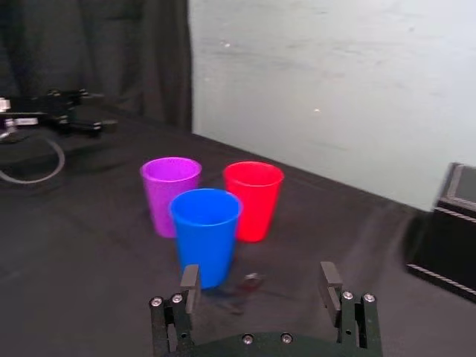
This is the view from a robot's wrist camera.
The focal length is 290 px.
Work out how long the blue cup at <205, 213> is. (in mm) Roughly is fine. Don't use digits.

Ninety-six millimetres

Am I right that the blue cup at <205, 213> is wider than 30 millimetres? Return a boolean.

True

Let me know the depth of the red cup at <263, 175>. (in mm) Roughly is fine. Don't use digits.

Three hundred sixty-one millimetres

Estimate the distance between the camera and the blue cup at <205, 213>. (in mm) Roughly is fine. Don't use digits.

Three hundred three millimetres

